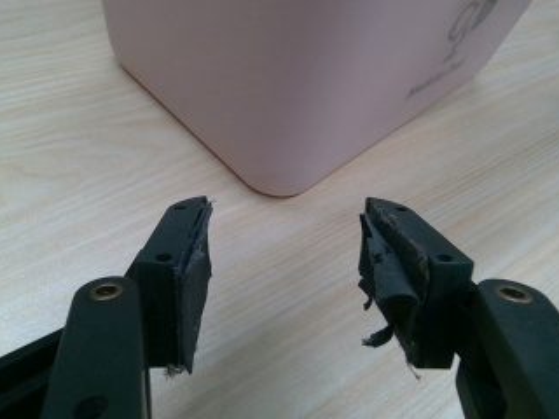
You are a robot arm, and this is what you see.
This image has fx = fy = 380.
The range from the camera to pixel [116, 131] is 177 mm.
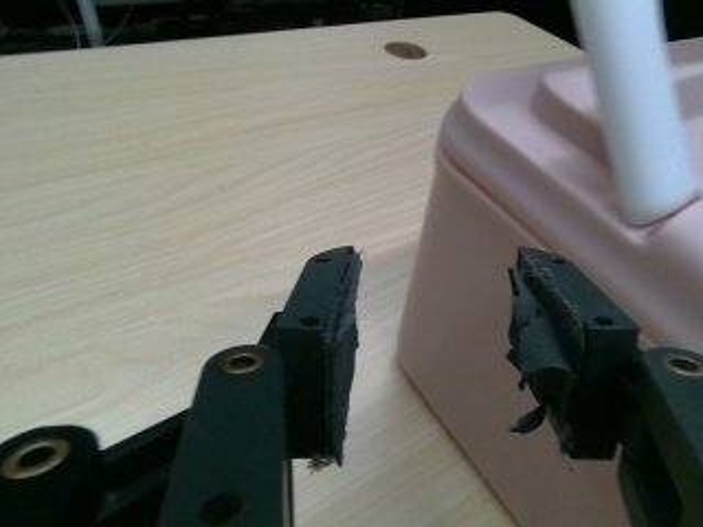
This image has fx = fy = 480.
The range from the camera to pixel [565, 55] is 588 mm.
